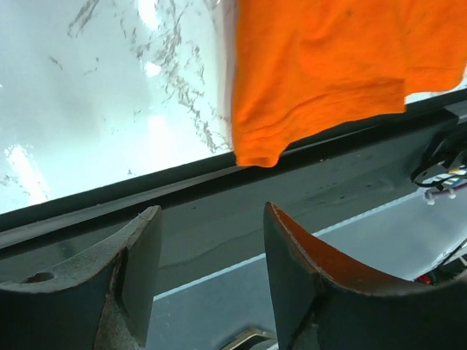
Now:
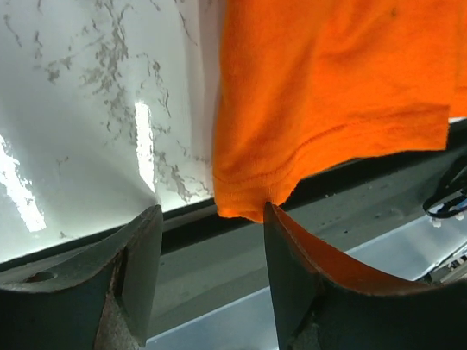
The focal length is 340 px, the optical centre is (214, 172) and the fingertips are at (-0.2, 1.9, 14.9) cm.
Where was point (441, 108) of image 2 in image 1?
[398, 81]
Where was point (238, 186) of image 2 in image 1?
[250, 135]
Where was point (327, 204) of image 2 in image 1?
[323, 168]
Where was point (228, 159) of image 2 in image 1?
[242, 115]
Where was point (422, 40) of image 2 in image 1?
[373, 30]
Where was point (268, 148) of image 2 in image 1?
[269, 107]
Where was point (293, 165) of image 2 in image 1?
[289, 122]
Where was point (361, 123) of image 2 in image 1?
[338, 93]
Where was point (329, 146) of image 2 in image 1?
[316, 111]
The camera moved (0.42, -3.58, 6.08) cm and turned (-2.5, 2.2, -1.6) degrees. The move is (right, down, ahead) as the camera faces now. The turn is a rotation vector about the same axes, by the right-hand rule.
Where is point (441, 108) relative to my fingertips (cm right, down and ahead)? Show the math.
Match in image 1: (398, 81)
Lens distortion: small
Corrected for the turn = (398, 81) rotated by (2.5, -2.2, 1.6) degrees = (386, 72)
Parallax in x = 386 − 441 = -55 px
Pixels from centre = 386 − 214 = 172 px
Depth = (focal length × move right − pixels from centre × move ahead) ÷ parallax = (340 × 0.42 − 172 × 6.08) ÷ (-55) = (142.8 − 1045.76) ÷ (-55) = -902.96 ÷ (-55) = 16.4 cm
Right of the camera ≈ 11.1 cm
Down from the camera ≈ -3.2 cm
From the fingertips = (right, down, depth) − fingertips = (11.1, -3.2, 16.4) − (-0.2, 1.9, 14.9) = (11.3, -5.1, 1.5) cm
Between the fingers? no
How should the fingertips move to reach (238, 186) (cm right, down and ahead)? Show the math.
Match in image 1: (250, 135)
Lens distortion: small
Corrected for the turn = (250, 135) rotated by (2.5, -2.2, 1.6) degrees = (238, 121)
Parallax in y = 121 − 186 = -65 px
Pixels from centre = 121 − 172 = -51 px
Depth = (focal length × move down − pixels from centre × move ahead) ÷ parallax = (340 × (-3.58) − (-51) × 6.08) ÷ (-65) = (-1217.2 − (-310.08)) ÷ (-65) = -907.12 ÷ (-65) = 14.0 cm
Right of the camera = (x − centre x) × depth ÷ focal length = (238 − 214) × 14.0 ÷ 340 = 1.0 cm
Down from the camera = (y − centre y) × depth ÷ focal length = (186 − 172) × 14.0 ÷ 340 = 0.6 cm
From the fingertips = (right, down, depth) − fingertips = (1.0, 0.6, 14.0) − (-0.2, 1.9, 14.9) = (1.2, -1.3, -0.9) cm
Between the fingers? maybe
